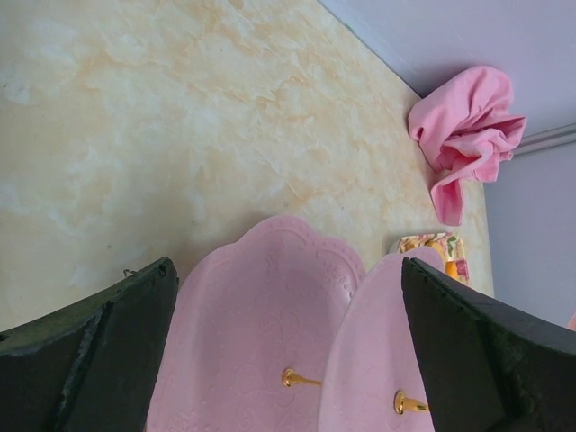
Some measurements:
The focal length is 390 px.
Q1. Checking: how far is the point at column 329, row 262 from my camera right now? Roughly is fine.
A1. 37cm from the camera.

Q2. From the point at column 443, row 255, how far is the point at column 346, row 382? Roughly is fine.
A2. About 42cm, straight-line.

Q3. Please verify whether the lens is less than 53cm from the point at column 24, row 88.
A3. yes

